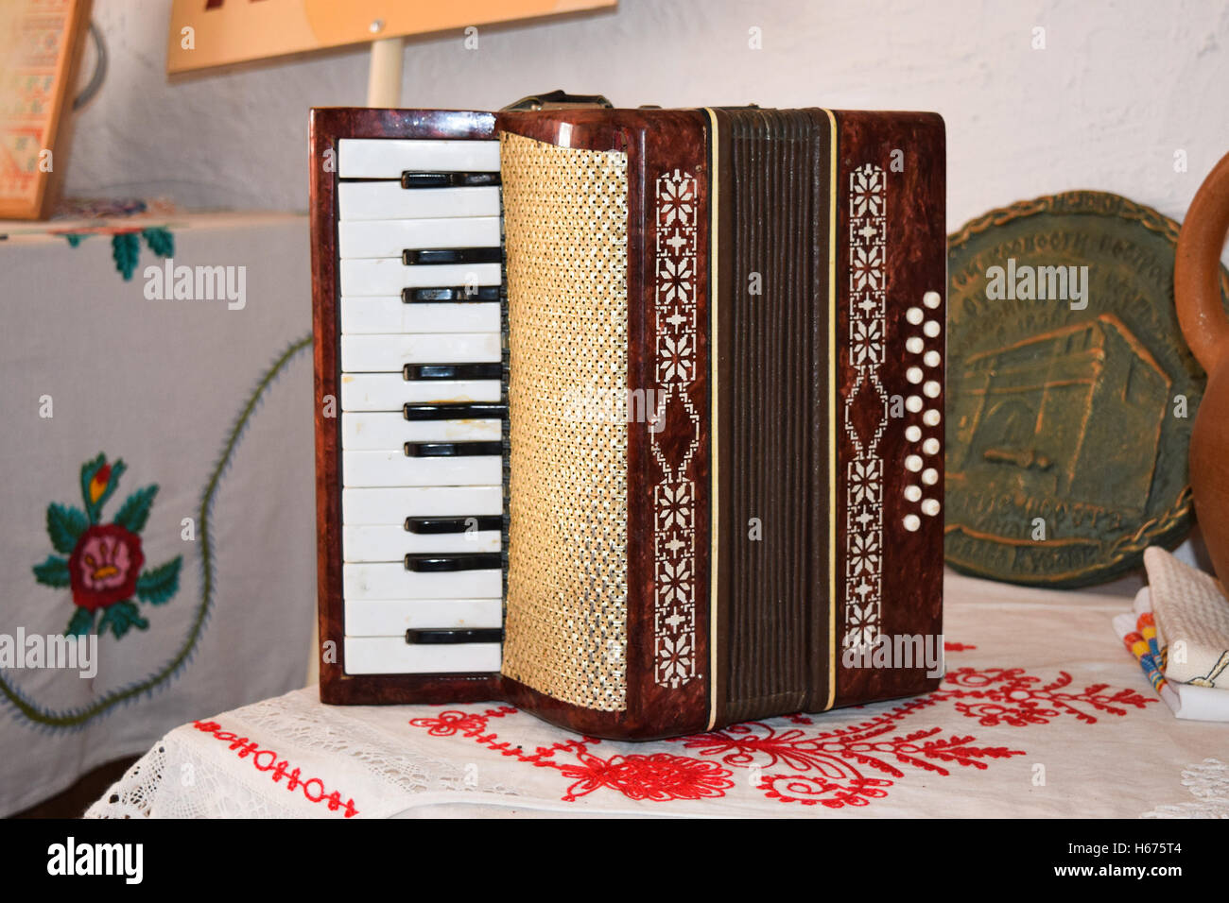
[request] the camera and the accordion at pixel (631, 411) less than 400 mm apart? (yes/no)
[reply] No
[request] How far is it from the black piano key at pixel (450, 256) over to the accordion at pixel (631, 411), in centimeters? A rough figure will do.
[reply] 12 cm
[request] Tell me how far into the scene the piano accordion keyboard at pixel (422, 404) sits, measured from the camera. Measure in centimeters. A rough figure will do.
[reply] 87 cm
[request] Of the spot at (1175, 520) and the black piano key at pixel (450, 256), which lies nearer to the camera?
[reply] The black piano key at pixel (450, 256)
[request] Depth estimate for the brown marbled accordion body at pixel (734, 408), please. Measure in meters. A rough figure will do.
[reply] 0.83 m
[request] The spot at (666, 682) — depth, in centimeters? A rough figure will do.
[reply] 82 cm
